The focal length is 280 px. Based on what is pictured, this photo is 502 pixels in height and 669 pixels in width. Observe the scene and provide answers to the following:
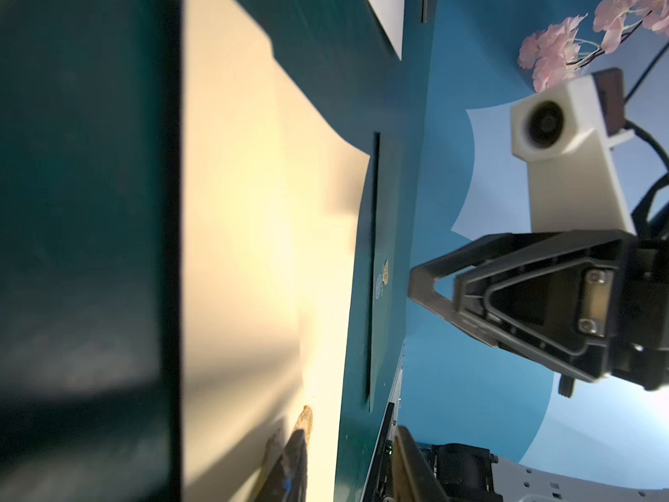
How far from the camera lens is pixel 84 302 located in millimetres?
39

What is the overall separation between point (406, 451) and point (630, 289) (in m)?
0.135

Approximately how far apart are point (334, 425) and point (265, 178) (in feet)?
0.474

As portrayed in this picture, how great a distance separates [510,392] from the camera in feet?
1.906

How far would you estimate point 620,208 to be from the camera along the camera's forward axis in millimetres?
132

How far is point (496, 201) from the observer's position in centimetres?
52.1

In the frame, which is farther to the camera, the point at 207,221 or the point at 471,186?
the point at 471,186

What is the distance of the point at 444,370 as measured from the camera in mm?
613

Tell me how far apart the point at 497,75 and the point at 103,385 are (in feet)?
1.995

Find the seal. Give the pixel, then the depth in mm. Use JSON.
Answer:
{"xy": [305, 419], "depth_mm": 111}

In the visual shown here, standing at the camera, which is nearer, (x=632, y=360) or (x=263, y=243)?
(x=263, y=243)

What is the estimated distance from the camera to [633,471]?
53.7 centimetres

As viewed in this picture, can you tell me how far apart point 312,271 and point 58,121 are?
2.90 inches

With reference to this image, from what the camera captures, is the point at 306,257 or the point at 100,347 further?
the point at 306,257

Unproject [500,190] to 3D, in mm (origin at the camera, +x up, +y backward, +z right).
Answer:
(103, -515, 312)

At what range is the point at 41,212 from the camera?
0.034 m

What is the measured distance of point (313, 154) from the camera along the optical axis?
86mm

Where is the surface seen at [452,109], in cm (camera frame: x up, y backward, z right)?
(23.2, -50.5, 21.2)
